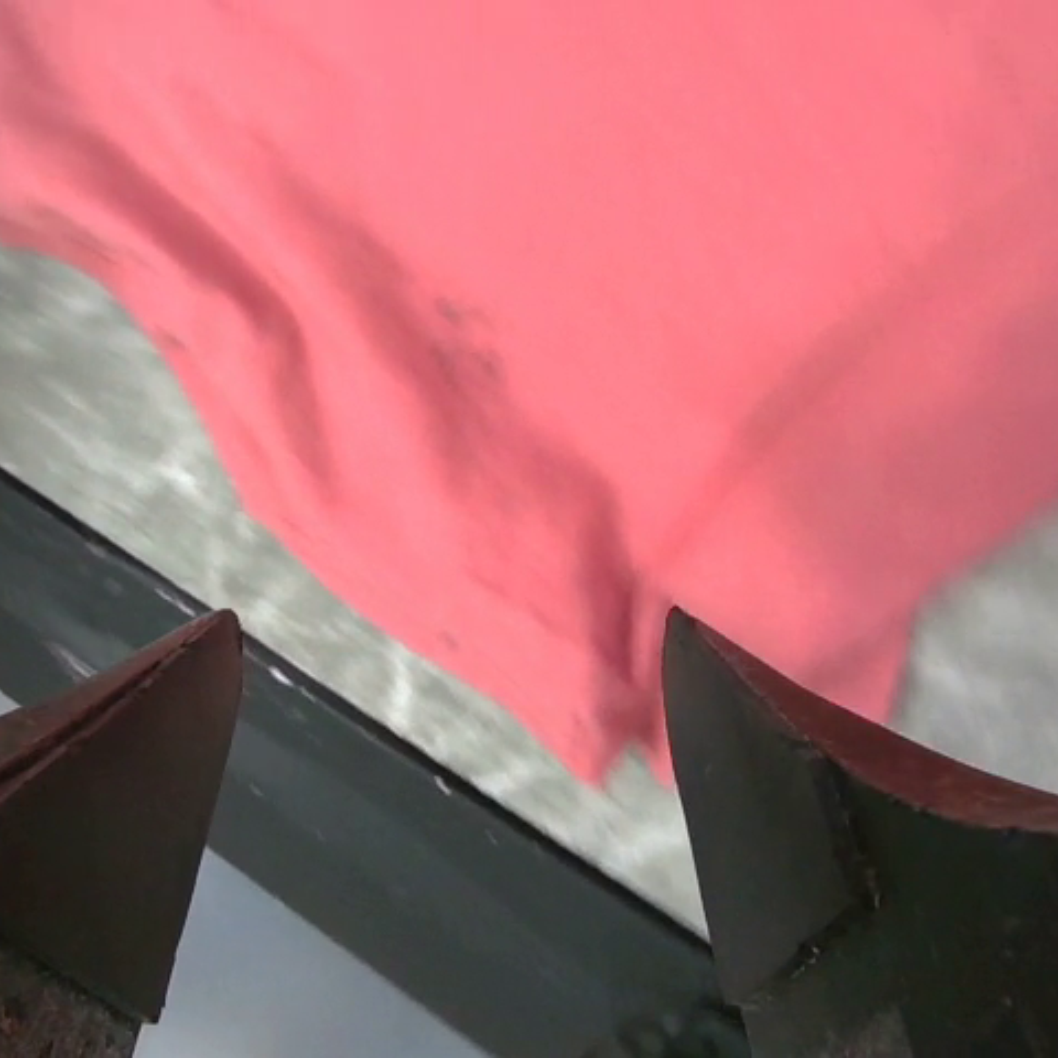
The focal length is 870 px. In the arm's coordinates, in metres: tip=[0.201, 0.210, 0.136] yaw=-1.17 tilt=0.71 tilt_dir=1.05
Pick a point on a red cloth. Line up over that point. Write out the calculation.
Red cloth: pixel (576, 318)
Going straight down, the gripper lands at: (659, 468)
Gap right in the picture: about -0.027 m
Gap up in the picture: about 0.042 m
Picture right, in the arm's axes = (cos(yaw), sin(yaw)) = (cos(-1.17), sin(-1.17)) = (0.390, -0.921)
Picture up, in the arm's axes = (-sin(yaw), cos(yaw)) = (0.921, 0.390)
Move = gap right * picture right + gap up * picture up = -0.027 * (0.390, -0.921) + 0.042 * (0.921, 0.390) = (0.028, 0.041) m
New position = tip + move = (0.201, 0.210) + (0.028, 0.041) = (0.229, 0.251) m
Distance to move = sqrt(0.028^2 + 0.041^2) = 0.050 m
Already lined up (within 0.02 m)? 0.050 >= 0.02, so no
